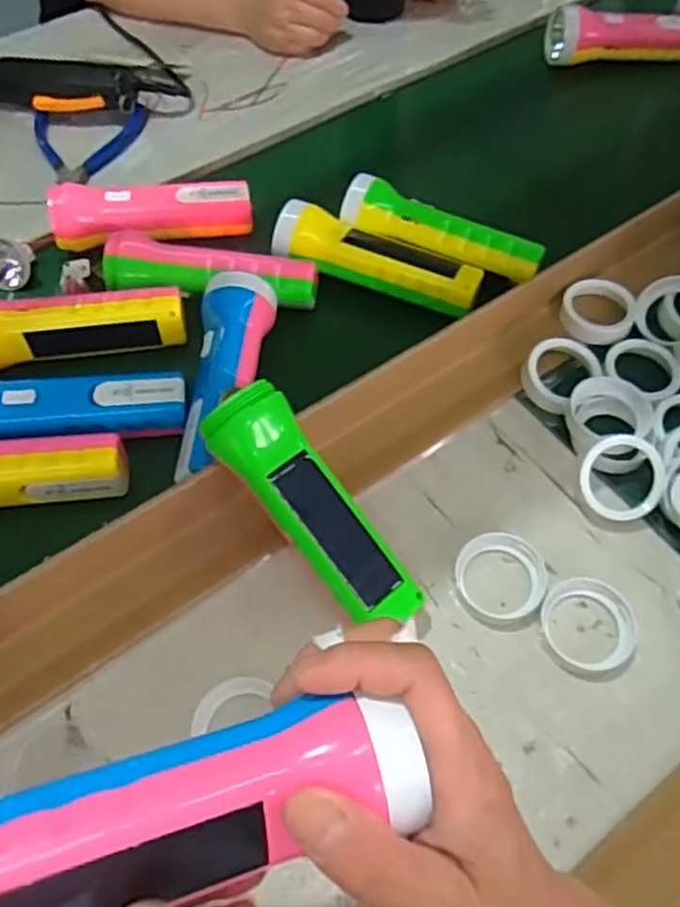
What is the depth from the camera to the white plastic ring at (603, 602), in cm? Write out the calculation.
Edges: (588, 577), (588, 676)
Actual size across the view ≈ 5.7 cm
Apparent size = 676 - 577 = 99 px
Focal length ≈ 720 px
Depth = focal length × actual size / apparent size = 720 × 5.7 / 99 = 41.5 cm
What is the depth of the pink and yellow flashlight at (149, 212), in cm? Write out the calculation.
Edges: (48, 218), (252, 215)
Actual size across the view ≈ 16.7 cm
Apparent size = √((252 - 48)² + (218 - 215)²) = 204 px
Depth = focal length × actual size / apparent size = 720 × 16.7 / 204 = 58.9 cm
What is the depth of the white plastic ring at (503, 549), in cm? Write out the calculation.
Edges: (454, 578), (548, 578)
Actual size across the view ≈ 5.7 cm
Apparent size = 548 - 454 = 94 px
Depth = focal length × actual size / apparent size = 720 × 5.7 / 94 = 43.7 cm
